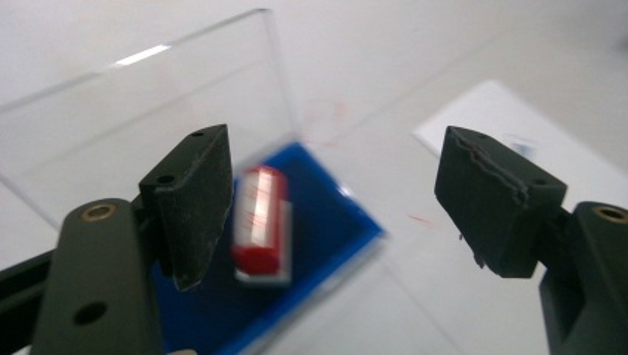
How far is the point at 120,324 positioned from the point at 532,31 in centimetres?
40.4

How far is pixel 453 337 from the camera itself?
176 millimetres

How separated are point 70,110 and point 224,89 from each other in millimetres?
111

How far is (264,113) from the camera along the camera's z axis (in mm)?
245

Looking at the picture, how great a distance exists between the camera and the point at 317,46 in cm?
28.6

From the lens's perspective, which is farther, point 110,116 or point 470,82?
point 470,82

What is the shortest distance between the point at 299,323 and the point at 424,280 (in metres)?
0.077

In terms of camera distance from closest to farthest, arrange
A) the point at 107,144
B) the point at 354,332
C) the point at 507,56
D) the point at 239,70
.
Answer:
the point at 354,332 < the point at 107,144 < the point at 239,70 < the point at 507,56

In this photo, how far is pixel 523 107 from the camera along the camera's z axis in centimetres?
26.6

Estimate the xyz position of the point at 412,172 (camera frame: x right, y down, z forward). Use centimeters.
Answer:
(6.9, -0.4, 22.7)

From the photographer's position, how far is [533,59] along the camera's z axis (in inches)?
11.73

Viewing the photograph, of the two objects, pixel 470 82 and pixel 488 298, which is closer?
pixel 488 298

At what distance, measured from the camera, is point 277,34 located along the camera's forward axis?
0.290 metres

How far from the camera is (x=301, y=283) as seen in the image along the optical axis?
17.0cm

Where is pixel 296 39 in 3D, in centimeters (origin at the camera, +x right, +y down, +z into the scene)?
(-1.6, -12.5, 28.9)

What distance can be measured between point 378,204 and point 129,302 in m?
0.177

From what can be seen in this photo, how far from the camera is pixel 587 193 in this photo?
0.750ft

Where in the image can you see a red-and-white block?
[262,222]
